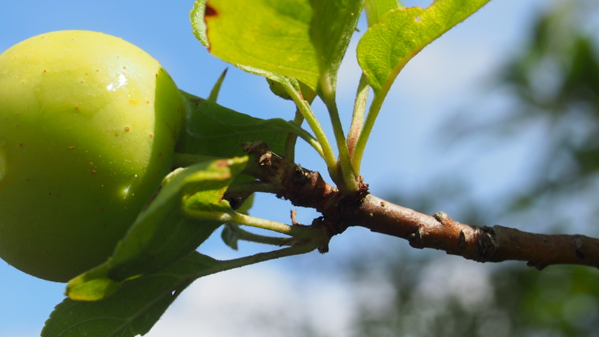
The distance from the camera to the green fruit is 15.7 cm.
